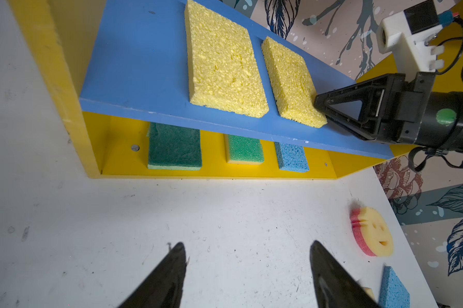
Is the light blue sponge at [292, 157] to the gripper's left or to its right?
My answer: right.
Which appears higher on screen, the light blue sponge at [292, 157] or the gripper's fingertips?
The light blue sponge at [292, 157] is higher in the image.
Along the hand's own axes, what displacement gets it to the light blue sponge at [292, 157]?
Shift 98 mm to the right, 96 mm down and 265 mm forward.
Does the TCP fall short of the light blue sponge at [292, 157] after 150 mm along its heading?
Yes
